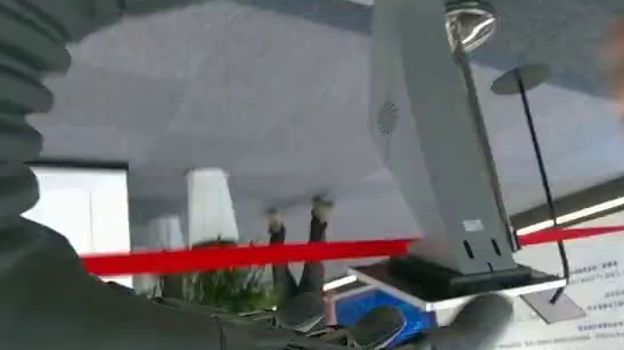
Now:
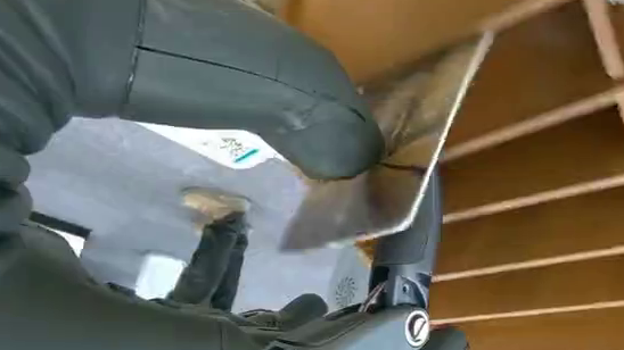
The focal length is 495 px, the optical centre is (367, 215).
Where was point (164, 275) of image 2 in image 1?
[211, 187]
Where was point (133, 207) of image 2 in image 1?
[158, 124]
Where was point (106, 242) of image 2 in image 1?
[146, 172]
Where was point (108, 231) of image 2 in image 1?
[144, 159]
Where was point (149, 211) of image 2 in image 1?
[174, 124]
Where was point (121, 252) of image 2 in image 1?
[164, 179]
